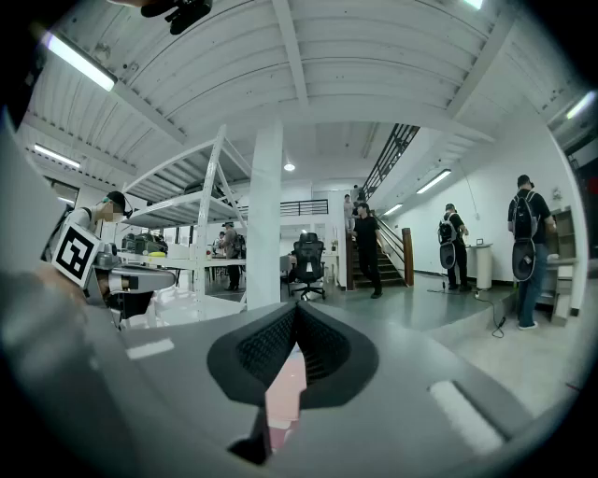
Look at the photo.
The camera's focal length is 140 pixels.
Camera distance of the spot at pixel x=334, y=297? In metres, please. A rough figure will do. Around 2.34 m
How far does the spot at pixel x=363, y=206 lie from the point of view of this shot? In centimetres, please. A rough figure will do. Around 245 cm
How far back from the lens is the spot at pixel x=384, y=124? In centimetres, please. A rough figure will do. Around 409 cm
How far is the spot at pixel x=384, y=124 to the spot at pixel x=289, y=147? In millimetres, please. Around 3902 mm
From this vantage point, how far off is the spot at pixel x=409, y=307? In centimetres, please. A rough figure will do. Around 153 cm
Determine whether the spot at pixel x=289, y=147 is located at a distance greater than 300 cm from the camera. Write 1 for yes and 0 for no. 1
